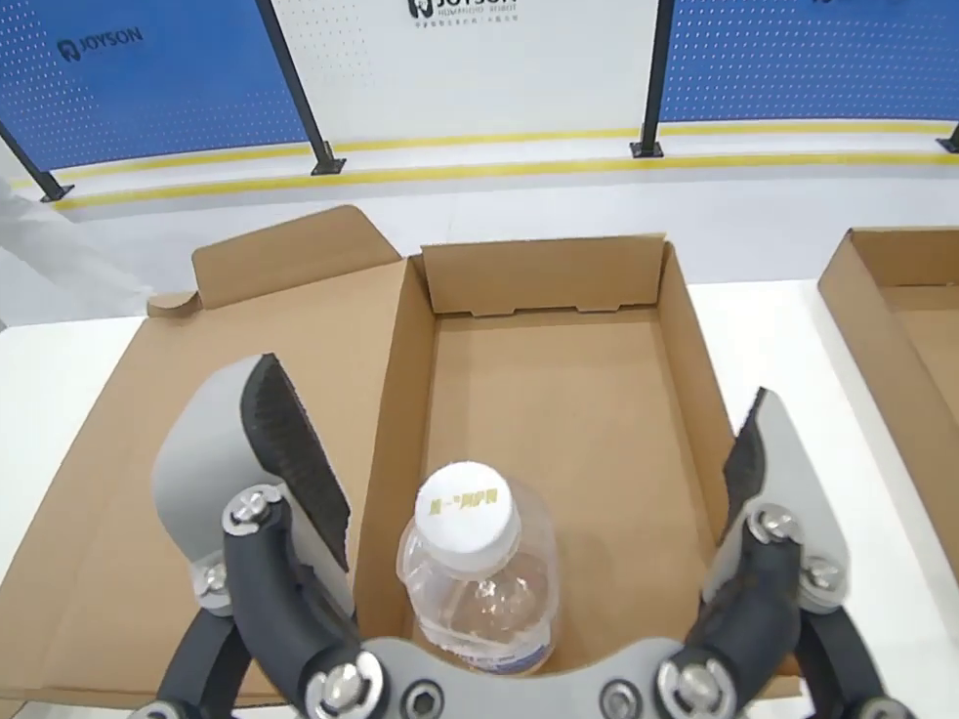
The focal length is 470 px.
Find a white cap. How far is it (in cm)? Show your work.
Location: (465, 508)
Opposite edges: (418, 533), (513, 504)
Span in the image = √((513 - 418)² + (533 - 504)²) = 99 px
True span ≈ 3.1 cm
Depth = focal length × true span / span in the image = 470 × 3.1 / 99 = 14.7 cm
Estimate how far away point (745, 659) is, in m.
0.07
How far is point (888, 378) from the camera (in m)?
0.34
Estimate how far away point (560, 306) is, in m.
0.43
